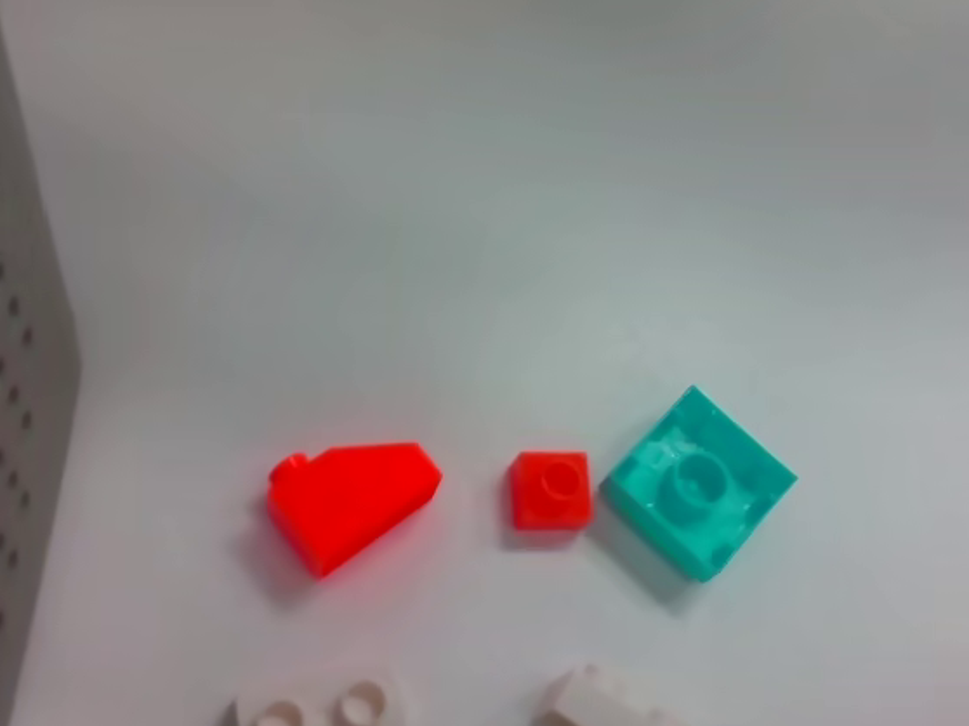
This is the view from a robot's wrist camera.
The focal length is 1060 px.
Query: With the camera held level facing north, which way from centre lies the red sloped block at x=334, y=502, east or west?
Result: west
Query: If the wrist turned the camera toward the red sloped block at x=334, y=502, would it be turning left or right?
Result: left
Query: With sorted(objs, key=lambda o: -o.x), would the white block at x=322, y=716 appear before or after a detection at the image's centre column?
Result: after
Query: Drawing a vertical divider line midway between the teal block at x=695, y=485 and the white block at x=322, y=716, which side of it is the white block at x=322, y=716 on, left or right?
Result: left
